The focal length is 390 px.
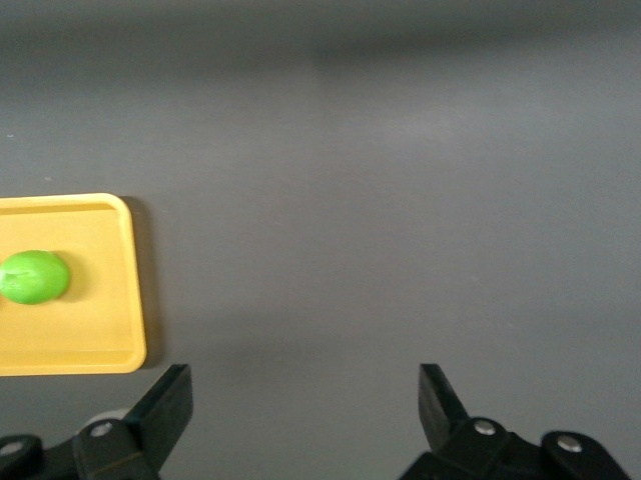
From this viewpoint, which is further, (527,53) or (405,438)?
(405,438)

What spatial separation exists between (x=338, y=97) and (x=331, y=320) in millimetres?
315

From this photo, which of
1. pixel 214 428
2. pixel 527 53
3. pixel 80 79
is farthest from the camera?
pixel 214 428

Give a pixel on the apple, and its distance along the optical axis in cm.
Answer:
[33,278], 52.3 cm

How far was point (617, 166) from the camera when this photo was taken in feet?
1.704

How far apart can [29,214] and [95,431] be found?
1.990 ft

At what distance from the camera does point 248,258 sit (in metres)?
0.562

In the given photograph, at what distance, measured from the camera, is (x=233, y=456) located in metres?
0.602

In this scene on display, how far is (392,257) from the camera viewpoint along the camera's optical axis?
551 mm

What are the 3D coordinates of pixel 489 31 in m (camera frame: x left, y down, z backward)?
(-0.220, -0.279, -0.508)

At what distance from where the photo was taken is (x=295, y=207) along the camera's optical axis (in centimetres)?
55.0

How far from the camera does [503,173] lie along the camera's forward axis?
1.735 ft

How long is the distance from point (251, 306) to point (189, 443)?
24.8 cm

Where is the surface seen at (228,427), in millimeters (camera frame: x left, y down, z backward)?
(146, 289, -597)

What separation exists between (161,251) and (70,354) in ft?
0.732

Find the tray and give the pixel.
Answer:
(121, 291)

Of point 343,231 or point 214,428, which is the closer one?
point 343,231

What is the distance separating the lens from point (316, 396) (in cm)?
58.3

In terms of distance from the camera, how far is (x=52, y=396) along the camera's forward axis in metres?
0.607
